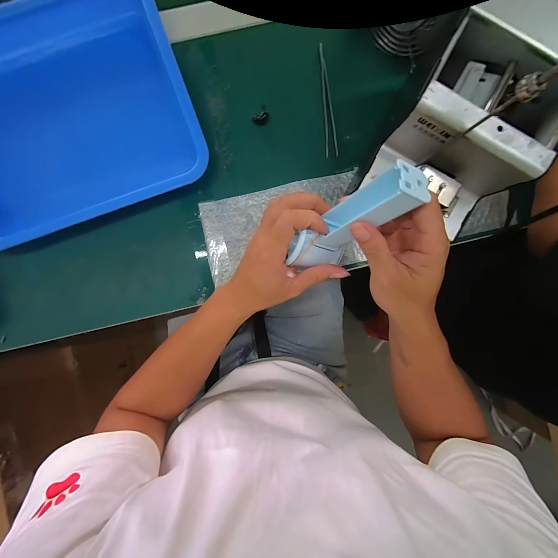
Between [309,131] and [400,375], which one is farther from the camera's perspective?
[309,131]

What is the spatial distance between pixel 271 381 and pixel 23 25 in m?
0.54

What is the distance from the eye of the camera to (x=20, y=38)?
30.4 cm

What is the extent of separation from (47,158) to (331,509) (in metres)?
0.58

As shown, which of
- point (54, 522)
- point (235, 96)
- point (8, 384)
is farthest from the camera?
point (8, 384)

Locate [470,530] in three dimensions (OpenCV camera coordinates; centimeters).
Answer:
(14.3, 18.8, 18.6)

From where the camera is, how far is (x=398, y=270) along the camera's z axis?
21.0 centimetres

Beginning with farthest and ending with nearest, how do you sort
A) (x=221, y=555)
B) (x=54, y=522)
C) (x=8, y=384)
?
1. (x=8, y=384)
2. (x=54, y=522)
3. (x=221, y=555)

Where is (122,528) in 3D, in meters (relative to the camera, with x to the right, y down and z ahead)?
(-0.110, 0.175, 0.175)

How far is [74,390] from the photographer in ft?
2.15

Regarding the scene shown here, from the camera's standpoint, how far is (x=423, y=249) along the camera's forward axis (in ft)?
0.69

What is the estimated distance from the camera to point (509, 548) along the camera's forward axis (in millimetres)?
176

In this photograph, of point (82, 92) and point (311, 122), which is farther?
point (82, 92)

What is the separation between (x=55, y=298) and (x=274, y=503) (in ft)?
1.25

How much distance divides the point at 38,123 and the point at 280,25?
1.228ft

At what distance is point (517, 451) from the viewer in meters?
1.17

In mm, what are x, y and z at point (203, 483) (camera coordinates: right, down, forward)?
(-60, 162, 198)

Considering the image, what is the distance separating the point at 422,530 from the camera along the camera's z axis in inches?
7.13

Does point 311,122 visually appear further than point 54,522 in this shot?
Yes

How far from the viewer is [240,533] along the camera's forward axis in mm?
171

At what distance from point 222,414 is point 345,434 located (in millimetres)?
138

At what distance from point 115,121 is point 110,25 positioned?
0.13 metres

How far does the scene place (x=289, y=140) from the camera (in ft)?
1.14
